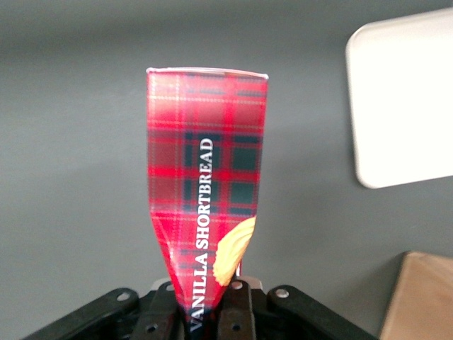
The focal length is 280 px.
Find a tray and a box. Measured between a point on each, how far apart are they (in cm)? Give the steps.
Tray: pixel (403, 99), depth ≈ 45.3 cm
Box: pixel (205, 184), depth ≈ 9.2 cm
Gap in the image plane ≈ 32.5 cm
Depth gap = 45.3 - 9.2 = 36.1 cm
Total distance = √(gap in the image plane² + depth gap²) = √(32.5² + 36.1²) = 48.6 cm
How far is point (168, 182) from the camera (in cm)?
9.2
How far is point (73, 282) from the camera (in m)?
0.511
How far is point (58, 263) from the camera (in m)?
0.503
